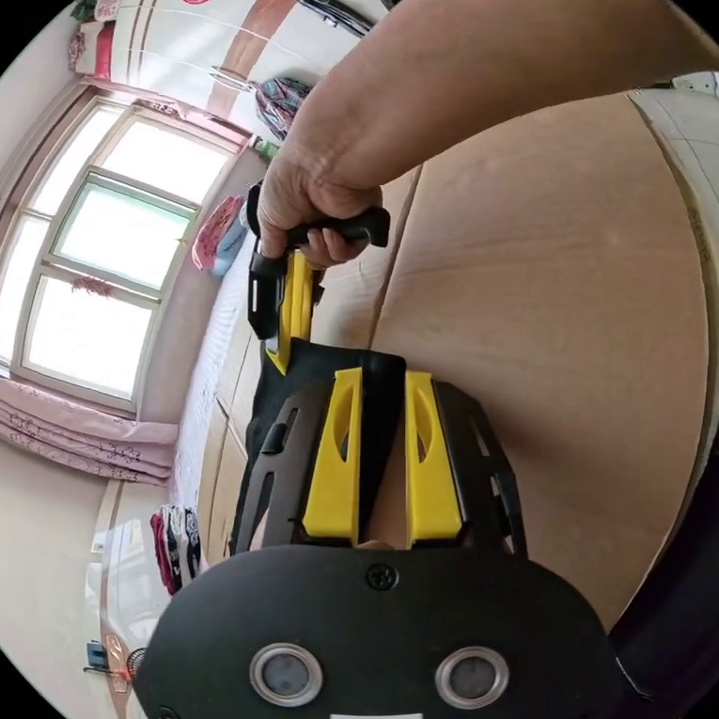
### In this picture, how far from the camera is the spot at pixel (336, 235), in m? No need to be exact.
0.23 meters

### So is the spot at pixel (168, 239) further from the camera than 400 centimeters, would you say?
nope

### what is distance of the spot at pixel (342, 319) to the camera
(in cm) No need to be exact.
36 centimeters

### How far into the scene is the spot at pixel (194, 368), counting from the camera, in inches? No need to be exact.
102 inches

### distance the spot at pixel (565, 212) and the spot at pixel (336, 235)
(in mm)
205 millimeters

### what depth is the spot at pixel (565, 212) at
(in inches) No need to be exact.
6 inches

